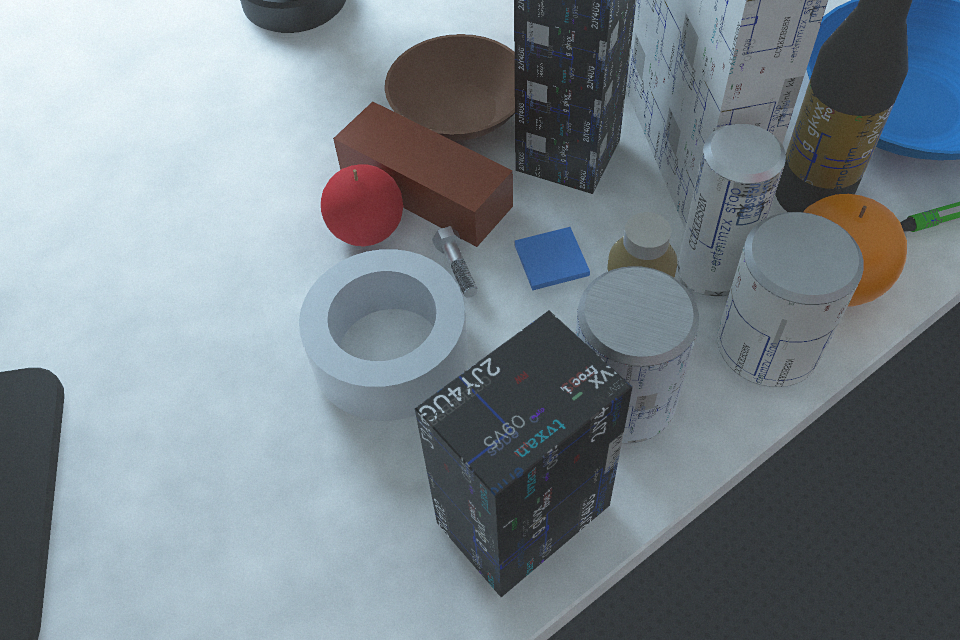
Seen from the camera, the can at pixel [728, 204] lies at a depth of 24.8 inches.
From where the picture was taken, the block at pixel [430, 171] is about 29.3 inches away.
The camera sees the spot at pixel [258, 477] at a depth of 25.6 inches.
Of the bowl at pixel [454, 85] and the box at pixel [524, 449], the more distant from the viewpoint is the bowl.
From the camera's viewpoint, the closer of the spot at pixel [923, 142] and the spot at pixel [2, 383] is the spot at pixel [2, 383].
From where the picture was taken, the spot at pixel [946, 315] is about 65.1 inches away.
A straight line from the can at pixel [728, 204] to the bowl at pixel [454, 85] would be 12.6 inches long.
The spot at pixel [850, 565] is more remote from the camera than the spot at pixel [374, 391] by 30.6 inches.
